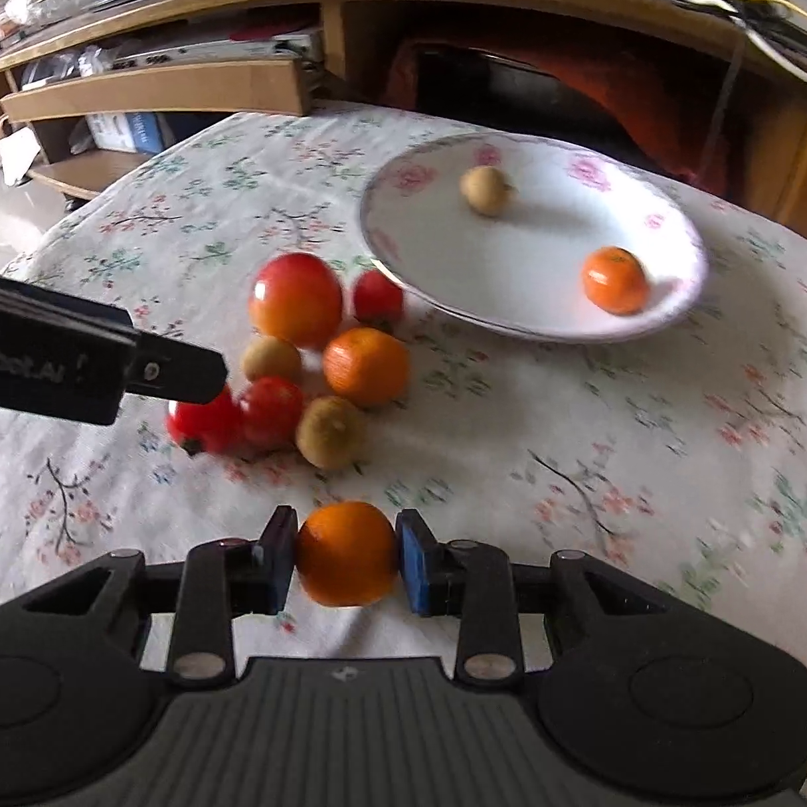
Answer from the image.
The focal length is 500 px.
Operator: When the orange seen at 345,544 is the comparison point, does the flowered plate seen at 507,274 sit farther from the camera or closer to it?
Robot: farther
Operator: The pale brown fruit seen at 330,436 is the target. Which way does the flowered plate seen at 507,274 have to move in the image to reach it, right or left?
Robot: left
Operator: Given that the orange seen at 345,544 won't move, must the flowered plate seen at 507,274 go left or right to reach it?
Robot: left
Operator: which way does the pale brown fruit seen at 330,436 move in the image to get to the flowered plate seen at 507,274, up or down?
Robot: up
